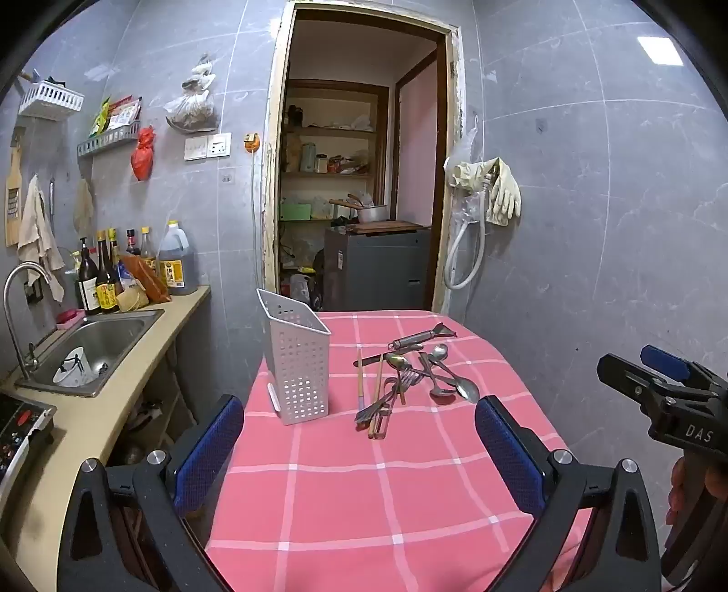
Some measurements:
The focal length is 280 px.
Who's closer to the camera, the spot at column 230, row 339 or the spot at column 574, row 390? The spot at column 574, row 390.
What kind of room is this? A kitchen
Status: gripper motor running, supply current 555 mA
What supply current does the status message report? 555 mA
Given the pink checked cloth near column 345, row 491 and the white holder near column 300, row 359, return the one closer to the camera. The pink checked cloth.
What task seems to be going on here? Sorting utensils into a holder
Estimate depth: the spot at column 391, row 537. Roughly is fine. 0.21 m.
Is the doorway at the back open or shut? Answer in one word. Open
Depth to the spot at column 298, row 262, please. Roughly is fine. 2.18 m.
